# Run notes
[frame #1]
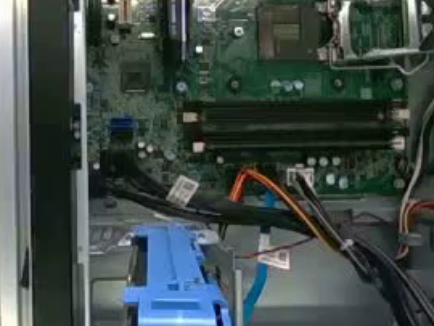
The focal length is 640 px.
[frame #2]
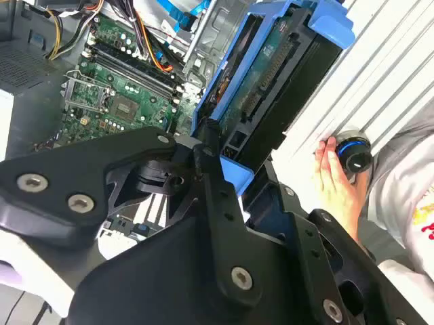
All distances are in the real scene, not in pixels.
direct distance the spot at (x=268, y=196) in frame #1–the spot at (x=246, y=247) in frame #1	4 cm.
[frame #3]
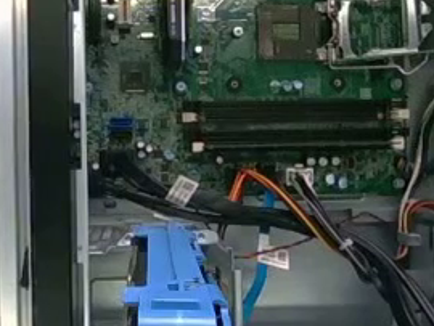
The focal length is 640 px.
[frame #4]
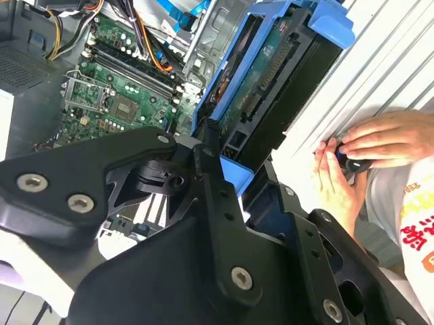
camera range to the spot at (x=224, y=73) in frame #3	46 cm.
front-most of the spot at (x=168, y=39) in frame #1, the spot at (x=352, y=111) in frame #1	The spot at (x=168, y=39) in frame #1.
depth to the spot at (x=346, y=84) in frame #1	48 cm.
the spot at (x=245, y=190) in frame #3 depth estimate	44 cm.
